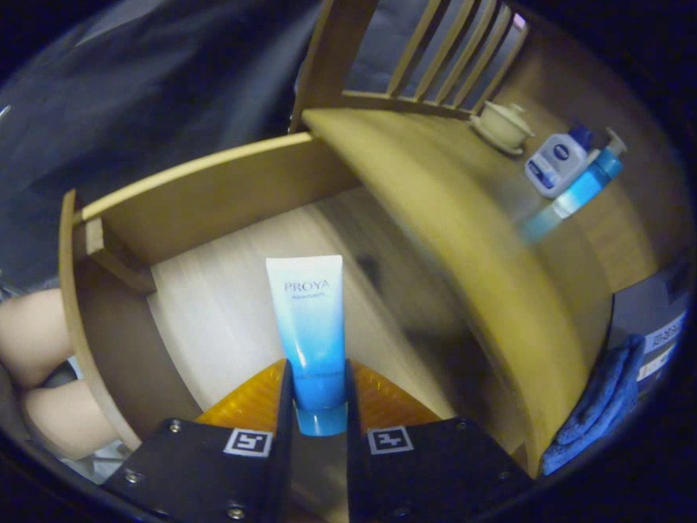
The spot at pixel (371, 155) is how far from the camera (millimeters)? 177
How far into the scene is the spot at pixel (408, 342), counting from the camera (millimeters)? 244
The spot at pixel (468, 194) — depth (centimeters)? 19.0
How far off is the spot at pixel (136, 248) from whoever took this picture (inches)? 7.2
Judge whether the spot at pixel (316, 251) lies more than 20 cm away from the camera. Yes.
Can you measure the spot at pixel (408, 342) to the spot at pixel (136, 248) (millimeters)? 287
